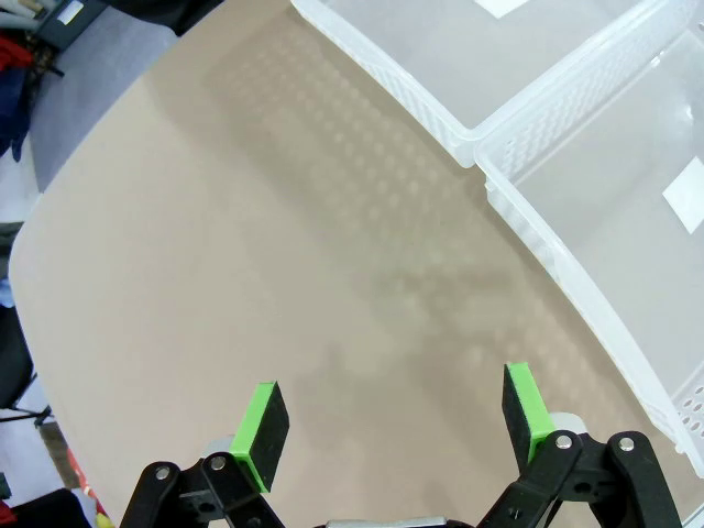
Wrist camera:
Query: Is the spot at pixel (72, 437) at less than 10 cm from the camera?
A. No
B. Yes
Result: A. No
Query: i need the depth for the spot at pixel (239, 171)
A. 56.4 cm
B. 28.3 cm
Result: B. 28.3 cm
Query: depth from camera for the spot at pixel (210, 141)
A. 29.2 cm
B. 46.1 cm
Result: A. 29.2 cm
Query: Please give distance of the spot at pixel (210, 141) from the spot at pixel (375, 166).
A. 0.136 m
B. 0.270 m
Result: A. 0.136 m
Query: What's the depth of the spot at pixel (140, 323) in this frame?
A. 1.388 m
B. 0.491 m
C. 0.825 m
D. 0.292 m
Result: D. 0.292 m
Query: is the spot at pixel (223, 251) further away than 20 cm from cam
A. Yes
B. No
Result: A. Yes
